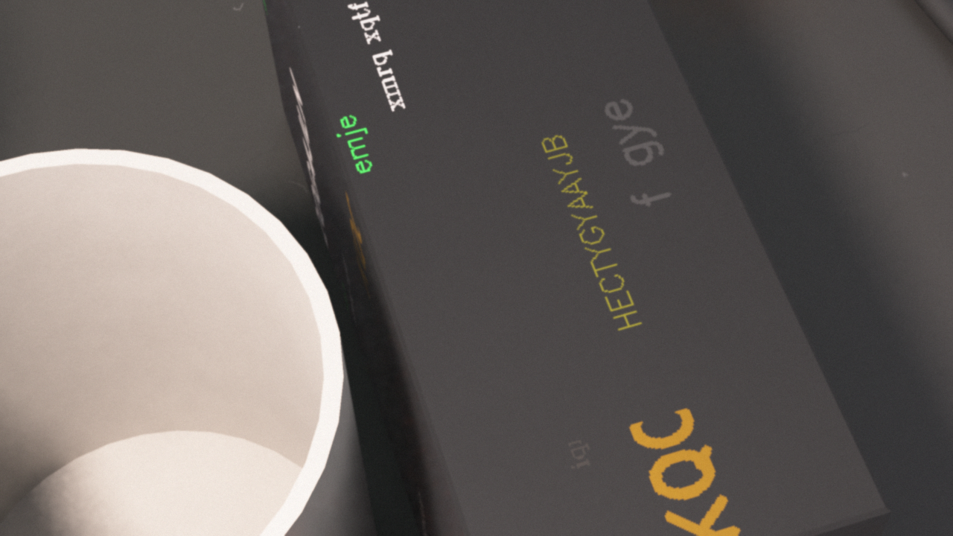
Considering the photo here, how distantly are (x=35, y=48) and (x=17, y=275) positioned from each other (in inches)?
5.51

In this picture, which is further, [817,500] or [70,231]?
[70,231]

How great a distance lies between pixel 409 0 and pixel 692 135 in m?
0.060

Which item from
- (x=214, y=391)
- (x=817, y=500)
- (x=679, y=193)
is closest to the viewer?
(x=817, y=500)

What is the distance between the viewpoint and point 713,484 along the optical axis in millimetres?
284

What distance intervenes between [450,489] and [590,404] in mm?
27

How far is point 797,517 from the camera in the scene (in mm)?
280

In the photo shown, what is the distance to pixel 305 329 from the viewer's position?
313 millimetres

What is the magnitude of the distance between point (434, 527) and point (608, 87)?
8.8 cm

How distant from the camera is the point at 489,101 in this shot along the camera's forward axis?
0.323 m

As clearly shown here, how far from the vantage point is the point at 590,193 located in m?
0.313

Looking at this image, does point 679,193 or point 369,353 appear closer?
point 679,193

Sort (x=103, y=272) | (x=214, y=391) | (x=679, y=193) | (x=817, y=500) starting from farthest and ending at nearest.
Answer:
1. (x=214, y=391)
2. (x=103, y=272)
3. (x=679, y=193)
4. (x=817, y=500)

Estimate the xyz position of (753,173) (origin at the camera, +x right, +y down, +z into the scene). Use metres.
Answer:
(0.066, -0.022, 0.429)

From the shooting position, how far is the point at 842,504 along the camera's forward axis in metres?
0.281

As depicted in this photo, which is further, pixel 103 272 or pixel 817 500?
pixel 103 272

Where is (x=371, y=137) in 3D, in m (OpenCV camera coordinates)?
(-0.019, -0.023, 0.320)

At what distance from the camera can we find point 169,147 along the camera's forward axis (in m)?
0.437

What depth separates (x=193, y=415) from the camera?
1.266ft

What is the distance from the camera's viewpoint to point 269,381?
0.357 metres

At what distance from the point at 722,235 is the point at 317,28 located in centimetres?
8.5

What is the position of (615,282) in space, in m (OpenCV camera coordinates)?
(0.023, 0.002, 0.303)

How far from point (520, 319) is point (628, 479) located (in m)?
0.034
